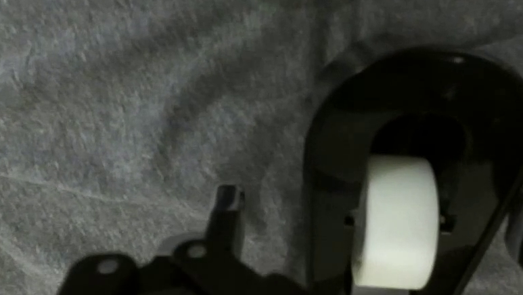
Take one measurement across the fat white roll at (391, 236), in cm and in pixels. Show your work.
Actual size ≈ 2.4 cm
Opposite edges: (354, 233), (438, 241)
Size in pixels = √((438 − 354)² + (241 − 233)²) = 84 px
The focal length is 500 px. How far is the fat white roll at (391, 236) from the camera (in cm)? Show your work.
Depth = focal length × actual size / size in pixels = 500 × 2.4 / 84 = 14.3 cm
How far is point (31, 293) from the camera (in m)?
0.24
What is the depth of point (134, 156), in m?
0.21
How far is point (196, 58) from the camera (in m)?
0.19
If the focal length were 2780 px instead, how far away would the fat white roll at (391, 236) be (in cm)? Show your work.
Depth = focal length × actual size / size in pixels = 2780 × 2.4 / 84 = 79.4 cm
